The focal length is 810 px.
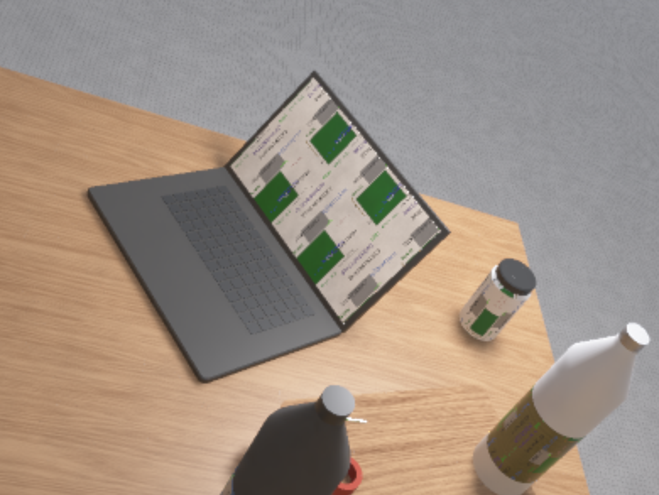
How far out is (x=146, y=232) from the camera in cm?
114.2

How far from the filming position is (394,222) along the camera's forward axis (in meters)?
1.136

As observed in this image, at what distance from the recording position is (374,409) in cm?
109.3

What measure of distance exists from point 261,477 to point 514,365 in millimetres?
646

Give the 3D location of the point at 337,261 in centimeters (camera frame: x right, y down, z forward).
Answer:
(1.2, 1.9, 117.3)

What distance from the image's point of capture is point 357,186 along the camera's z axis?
117.4 cm

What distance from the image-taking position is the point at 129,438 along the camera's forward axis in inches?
36.83

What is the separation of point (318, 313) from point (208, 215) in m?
0.221

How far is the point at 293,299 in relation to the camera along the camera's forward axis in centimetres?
115.8

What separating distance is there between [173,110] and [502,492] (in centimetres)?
161.1

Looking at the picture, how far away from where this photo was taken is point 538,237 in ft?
8.593

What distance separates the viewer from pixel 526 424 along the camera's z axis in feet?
3.282

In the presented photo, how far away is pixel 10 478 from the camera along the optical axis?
856 mm

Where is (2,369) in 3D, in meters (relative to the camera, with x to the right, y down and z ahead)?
(-0.367, 0.137, 0.937)

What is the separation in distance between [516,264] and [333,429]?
0.615 m

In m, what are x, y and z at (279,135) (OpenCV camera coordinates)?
(-0.076, -0.172, 1.255)

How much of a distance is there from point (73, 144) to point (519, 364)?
0.758m
